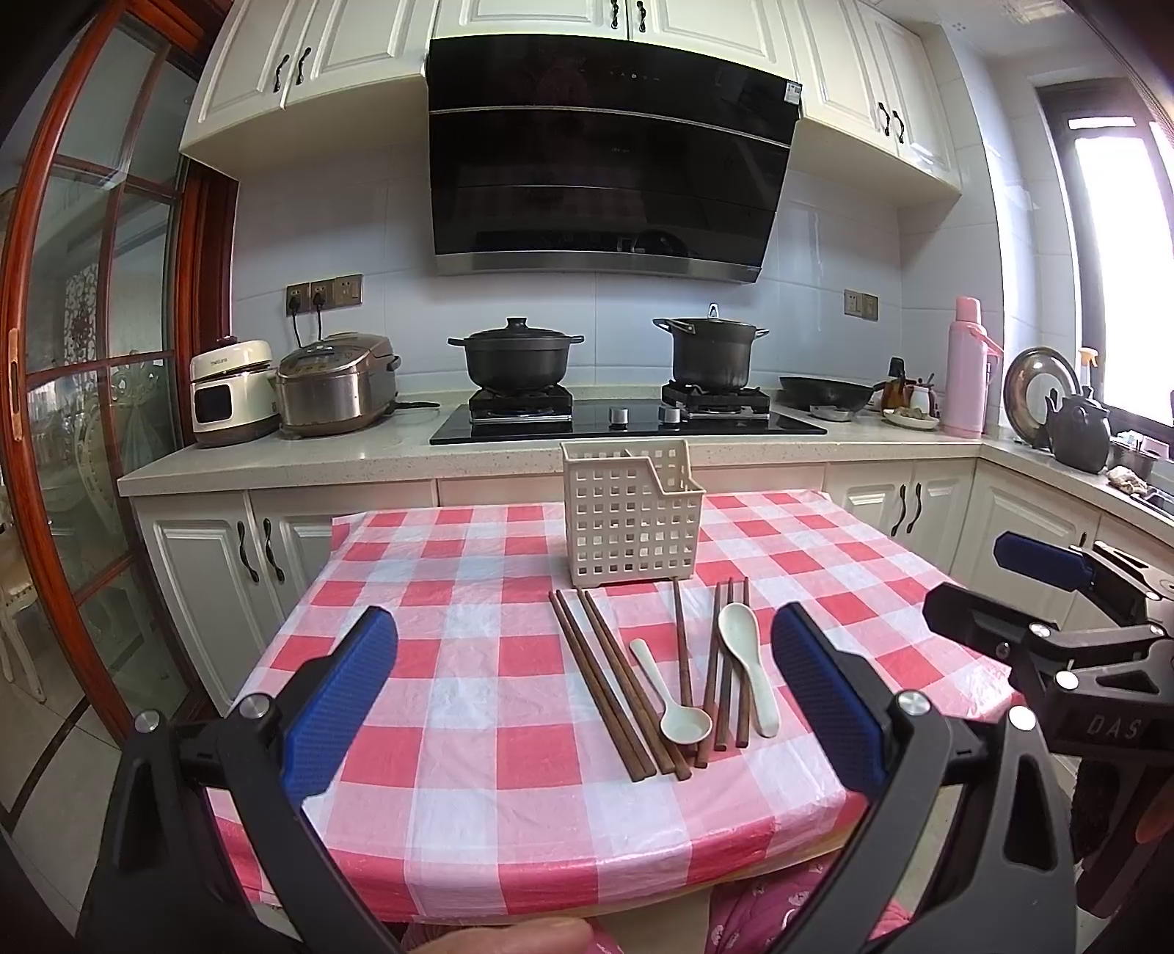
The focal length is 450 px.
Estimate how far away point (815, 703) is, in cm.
8.4
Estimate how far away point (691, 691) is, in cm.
32.8
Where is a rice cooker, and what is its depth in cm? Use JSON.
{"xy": [234, 398], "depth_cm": 80.0}
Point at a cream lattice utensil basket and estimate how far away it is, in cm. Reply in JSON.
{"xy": [633, 498], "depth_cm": 46.2}
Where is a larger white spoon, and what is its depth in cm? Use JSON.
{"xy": [735, 621], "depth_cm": 38.8}
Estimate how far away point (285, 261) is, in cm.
102.7
